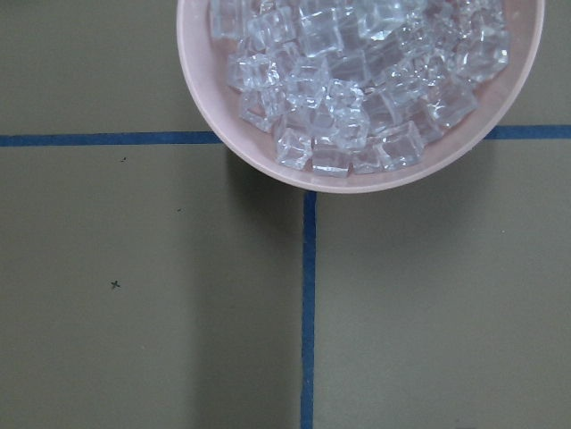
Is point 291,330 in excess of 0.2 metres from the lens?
Yes
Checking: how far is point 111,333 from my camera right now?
Approx. 0.355 metres
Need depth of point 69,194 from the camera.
Approx. 0.359 metres
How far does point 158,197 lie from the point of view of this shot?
Approx. 0.348 metres
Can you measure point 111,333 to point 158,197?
Approx. 0.124 metres
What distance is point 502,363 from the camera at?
Approx. 0.312 metres
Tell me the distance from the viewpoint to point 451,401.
Approx. 0.317 metres
